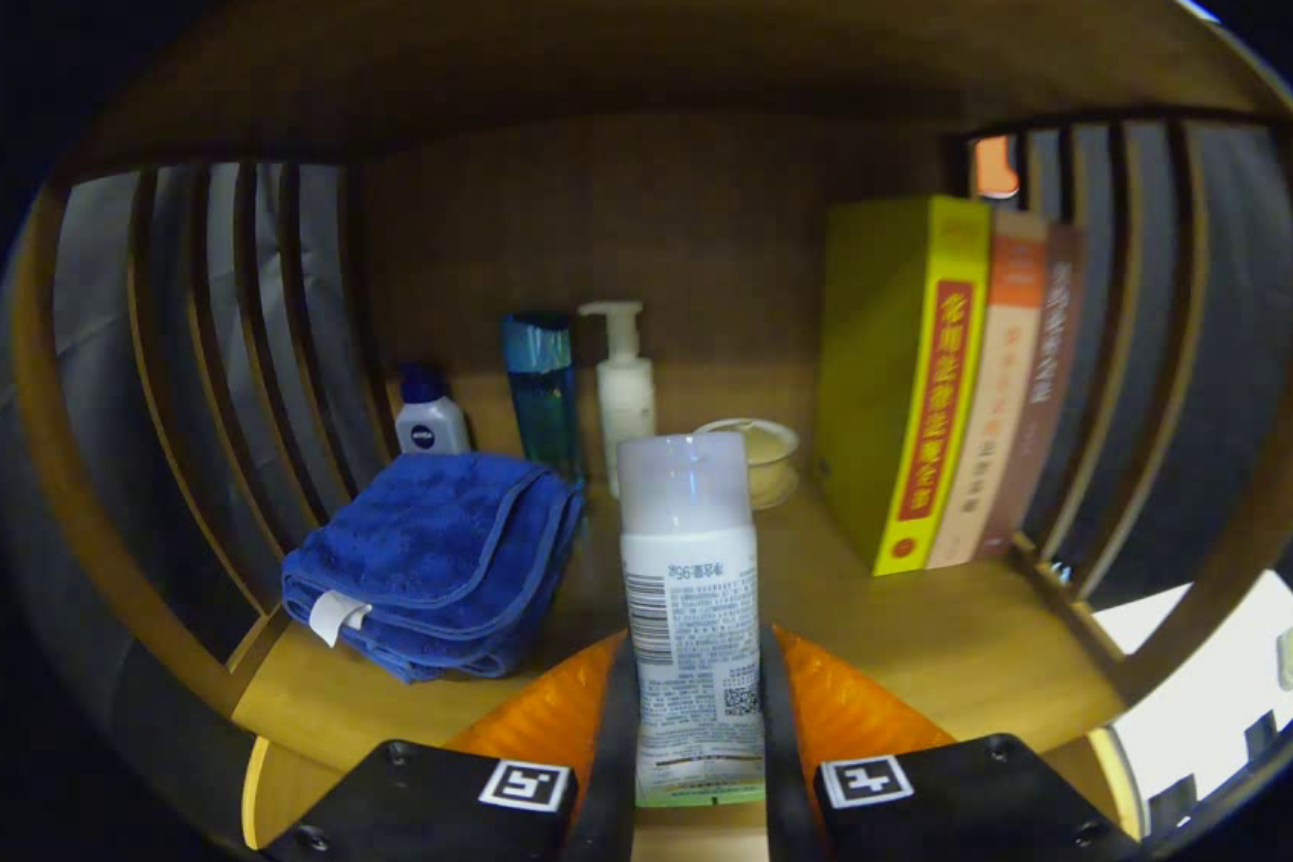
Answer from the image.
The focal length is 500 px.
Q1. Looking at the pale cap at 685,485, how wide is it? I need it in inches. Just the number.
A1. 1.2

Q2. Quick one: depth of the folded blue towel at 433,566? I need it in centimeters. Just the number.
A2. 27.2

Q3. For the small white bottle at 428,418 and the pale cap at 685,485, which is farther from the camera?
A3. small white bottle

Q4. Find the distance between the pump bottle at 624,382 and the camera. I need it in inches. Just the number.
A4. 16.5

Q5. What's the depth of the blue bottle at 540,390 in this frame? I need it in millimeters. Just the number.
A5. 399

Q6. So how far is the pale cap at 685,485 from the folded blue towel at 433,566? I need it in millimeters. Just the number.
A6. 245

